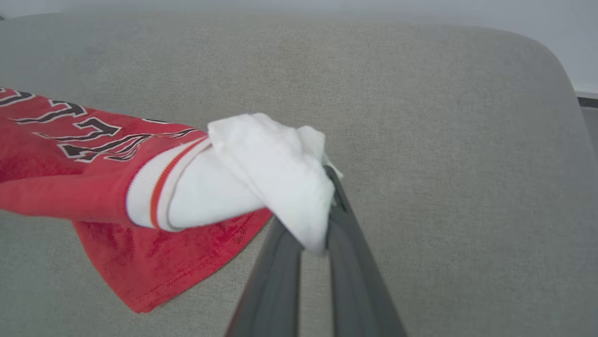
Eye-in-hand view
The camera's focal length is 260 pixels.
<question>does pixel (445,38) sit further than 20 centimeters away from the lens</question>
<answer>yes</answer>
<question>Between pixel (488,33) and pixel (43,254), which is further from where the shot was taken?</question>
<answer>pixel (488,33)</answer>
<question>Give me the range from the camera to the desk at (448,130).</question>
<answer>28.6 centimeters</answer>
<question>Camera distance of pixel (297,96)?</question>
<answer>31.6 centimeters</answer>
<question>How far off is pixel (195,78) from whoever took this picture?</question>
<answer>34.4 centimeters</answer>
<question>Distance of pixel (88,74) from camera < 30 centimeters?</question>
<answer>no</answer>
